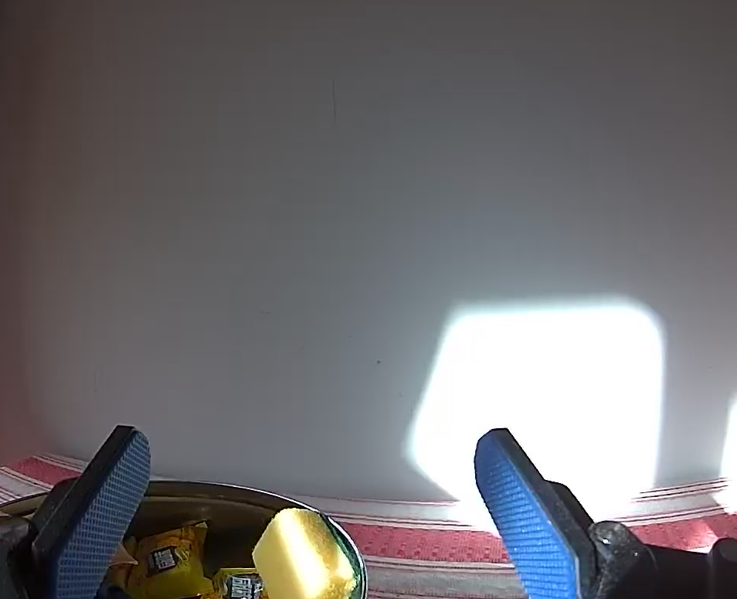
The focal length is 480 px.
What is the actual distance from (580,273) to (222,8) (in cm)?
50.5

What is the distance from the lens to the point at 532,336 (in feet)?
1.425

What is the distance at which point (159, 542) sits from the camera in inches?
11.60

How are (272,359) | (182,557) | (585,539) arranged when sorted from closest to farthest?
(585,539) → (182,557) → (272,359)

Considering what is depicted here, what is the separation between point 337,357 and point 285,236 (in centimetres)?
13.4

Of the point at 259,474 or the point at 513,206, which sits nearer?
the point at 513,206

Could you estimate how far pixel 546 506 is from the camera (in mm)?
82

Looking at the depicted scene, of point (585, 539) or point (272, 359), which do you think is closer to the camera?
point (585, 539)

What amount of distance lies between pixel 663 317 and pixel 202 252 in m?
0.489

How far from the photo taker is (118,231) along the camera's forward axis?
52.6 centimetres

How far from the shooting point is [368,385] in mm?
468

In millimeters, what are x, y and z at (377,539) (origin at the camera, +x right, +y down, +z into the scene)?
(12, 205, 375)

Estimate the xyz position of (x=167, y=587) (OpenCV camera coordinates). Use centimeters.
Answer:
(-12.4, 18.8, 24.7)

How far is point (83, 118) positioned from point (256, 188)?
0.306 meters

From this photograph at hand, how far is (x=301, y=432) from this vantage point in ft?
1.585

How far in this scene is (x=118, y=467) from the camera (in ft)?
0.295

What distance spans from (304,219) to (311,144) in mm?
79

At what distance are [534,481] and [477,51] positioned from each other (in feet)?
1.489

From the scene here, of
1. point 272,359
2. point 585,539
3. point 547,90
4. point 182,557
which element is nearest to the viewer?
point 585,539

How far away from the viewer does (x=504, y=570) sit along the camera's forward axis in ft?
1.014

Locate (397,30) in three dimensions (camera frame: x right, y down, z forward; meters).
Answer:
(0.038, -0.282, 0.447)

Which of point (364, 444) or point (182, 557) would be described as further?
point (364, 444)

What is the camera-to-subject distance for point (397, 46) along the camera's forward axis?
0.448 meters
